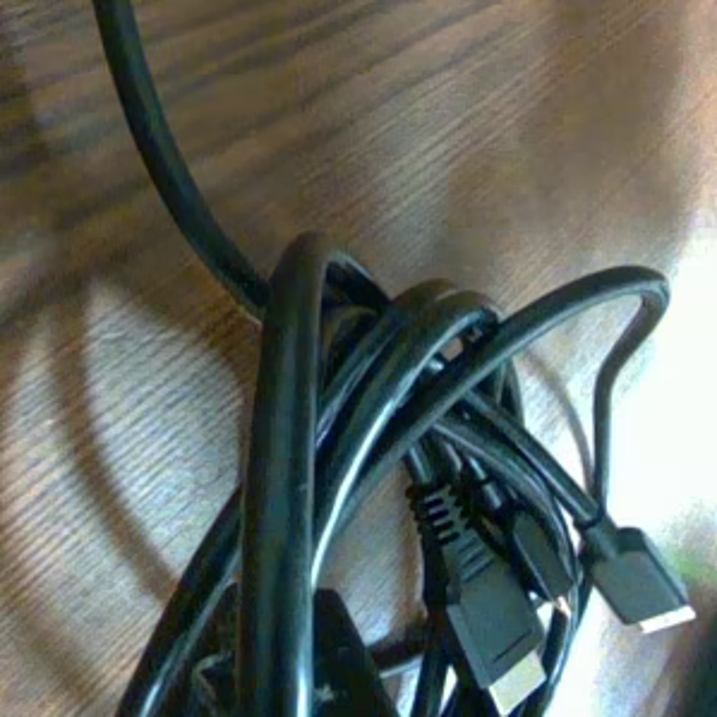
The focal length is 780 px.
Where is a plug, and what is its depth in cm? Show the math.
Position in the image: (473, 591)
Edges: (427, 492), (522, 701)
Apparent size = √((522 - 427)² + (701 - 492)²) = 230 px
True size ≈ 4.8 cm
Depth = focal length · true size / apparent size = 780 · 4.8 / 230 = 16.3 cm
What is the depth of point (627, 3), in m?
0.260
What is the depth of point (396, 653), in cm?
20.3
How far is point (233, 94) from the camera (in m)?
0.153
